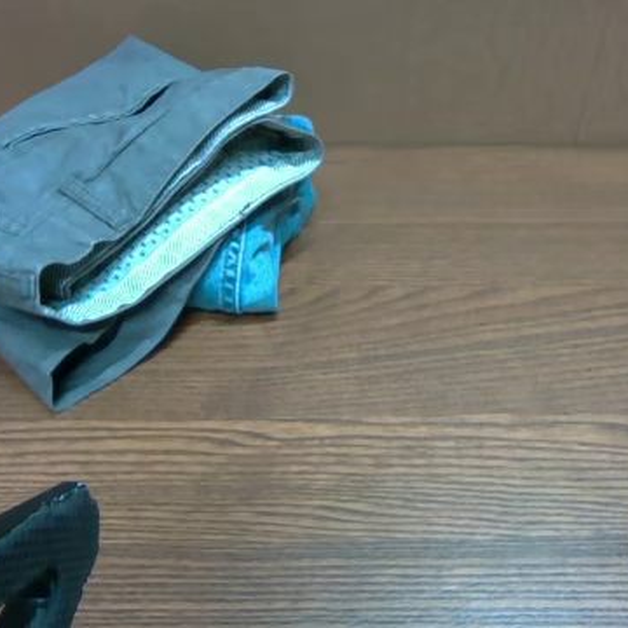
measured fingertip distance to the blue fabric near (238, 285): 28.5 cm
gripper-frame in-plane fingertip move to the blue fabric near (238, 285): 8.5 cm left, 7.0 cm down
